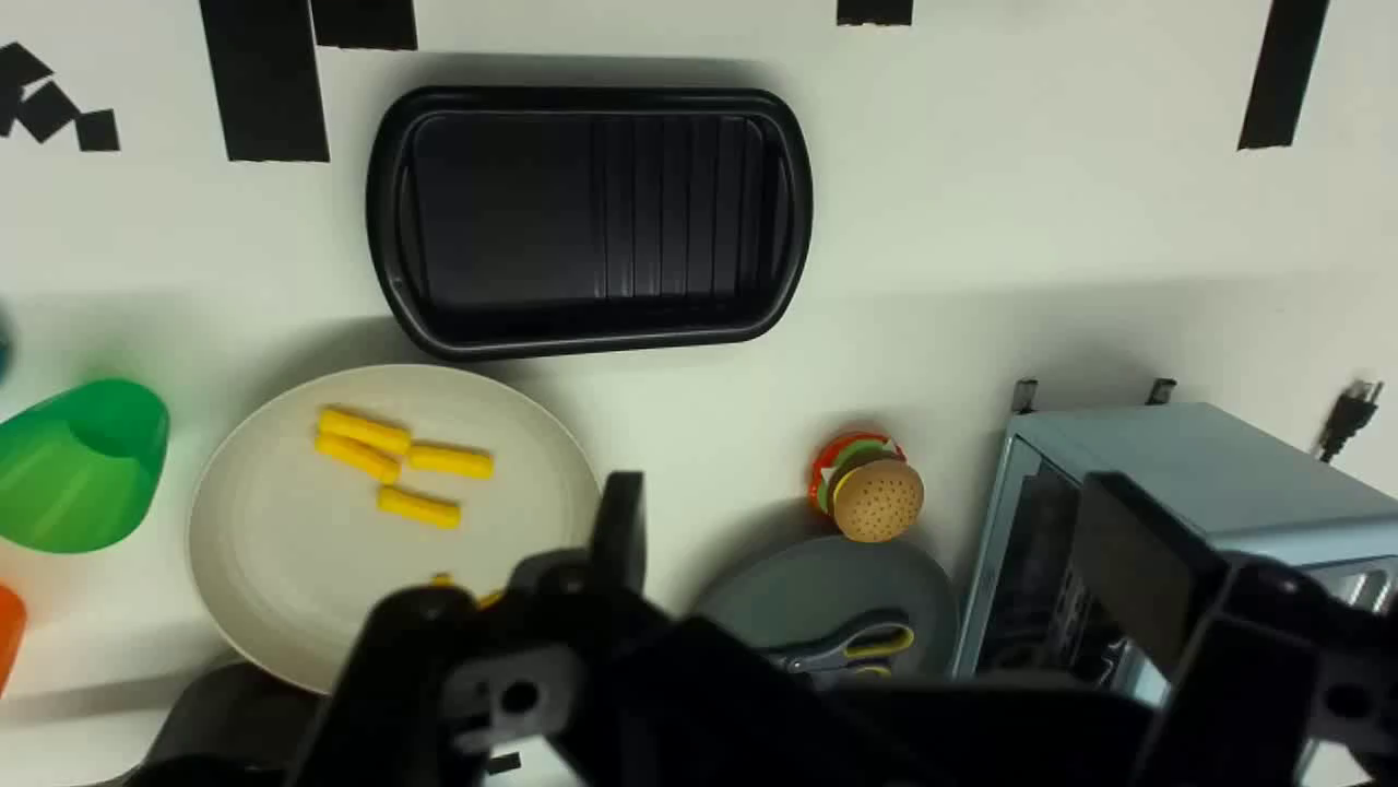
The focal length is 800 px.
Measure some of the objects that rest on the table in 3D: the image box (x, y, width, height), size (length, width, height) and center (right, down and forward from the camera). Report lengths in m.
1. black baking tray: [367, 87, 444, 274]; [0.250, 0.146, 0.027]; [-0.056, -0.099, 0.470] m

